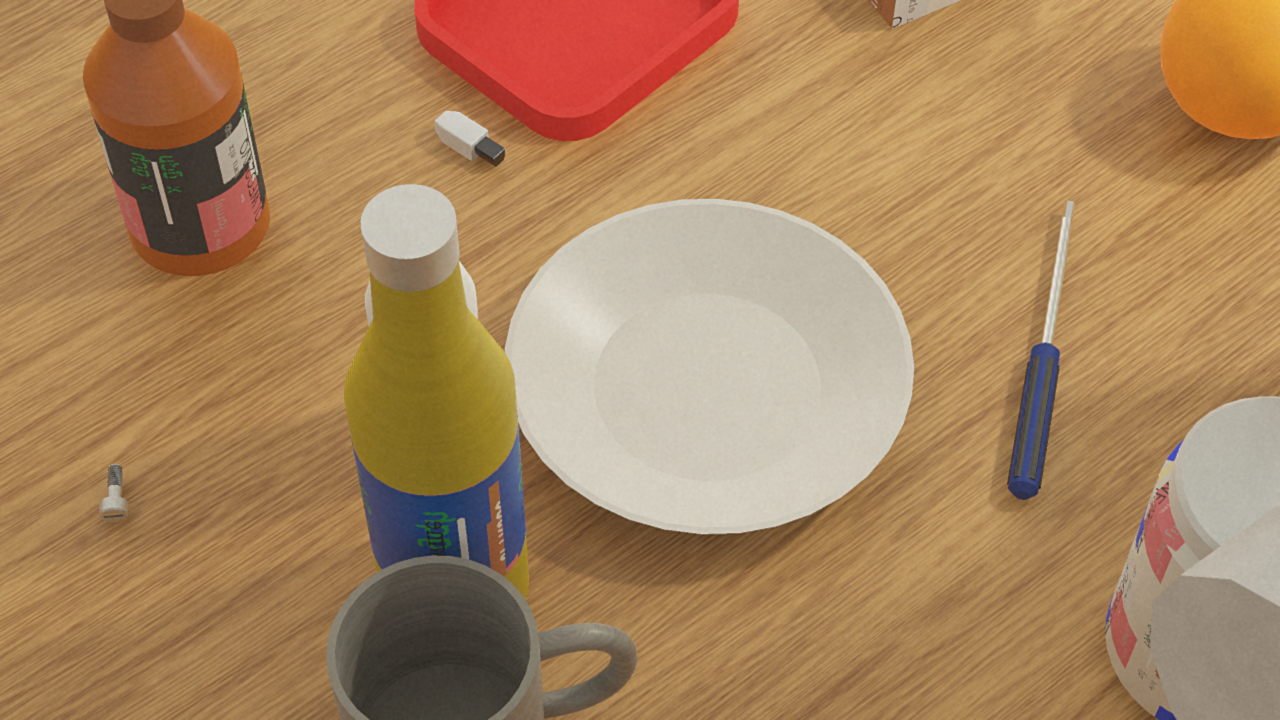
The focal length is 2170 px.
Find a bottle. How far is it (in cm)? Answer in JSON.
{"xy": [432, 400], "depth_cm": 72.6}
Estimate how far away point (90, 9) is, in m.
1.051
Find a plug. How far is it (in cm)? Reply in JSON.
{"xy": [468, 138], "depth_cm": 99.0}
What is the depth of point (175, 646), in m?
0.853
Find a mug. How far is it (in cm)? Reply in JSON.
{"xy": [458, 649], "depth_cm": 83.4}
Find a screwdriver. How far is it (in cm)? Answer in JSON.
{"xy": [1040, 383], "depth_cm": 91.3}
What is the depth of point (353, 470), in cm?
90.1
